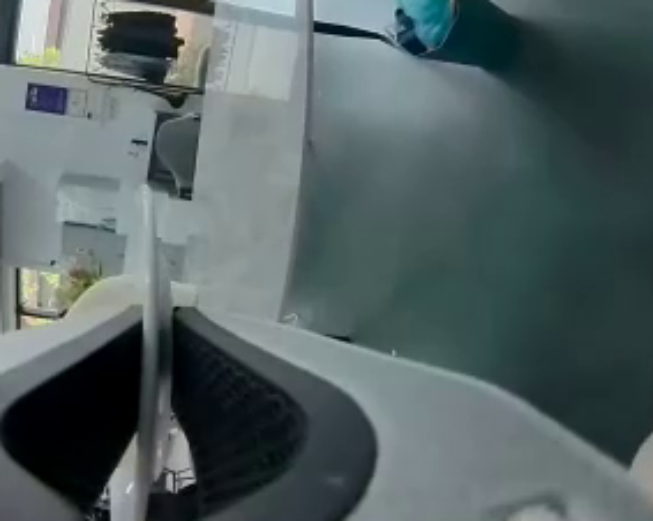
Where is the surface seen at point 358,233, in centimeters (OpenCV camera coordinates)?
(13.3, -10.6, 154.4)

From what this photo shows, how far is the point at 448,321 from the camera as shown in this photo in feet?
3.852

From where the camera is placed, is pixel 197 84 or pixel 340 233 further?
pixel 197 84

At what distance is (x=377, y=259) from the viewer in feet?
4.756

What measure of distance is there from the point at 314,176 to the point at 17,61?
3.485m

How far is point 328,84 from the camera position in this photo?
165.2 centimetres

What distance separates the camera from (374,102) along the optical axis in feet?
4.627

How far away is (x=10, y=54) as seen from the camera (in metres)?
2.137

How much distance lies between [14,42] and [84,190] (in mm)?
1902

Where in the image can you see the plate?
[151,291]

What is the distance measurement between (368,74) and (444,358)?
1.091 metres

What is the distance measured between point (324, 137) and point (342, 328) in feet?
2.922

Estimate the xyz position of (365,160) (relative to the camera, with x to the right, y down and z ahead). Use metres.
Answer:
(0.175, -0.399, 1.486)

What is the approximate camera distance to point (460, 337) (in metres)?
1.136

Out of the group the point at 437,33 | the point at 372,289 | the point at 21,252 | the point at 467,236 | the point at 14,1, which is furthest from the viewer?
the point at 21,252

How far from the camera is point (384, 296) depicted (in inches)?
55.90

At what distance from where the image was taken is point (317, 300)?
1.790m

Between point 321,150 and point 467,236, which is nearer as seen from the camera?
point 467,236
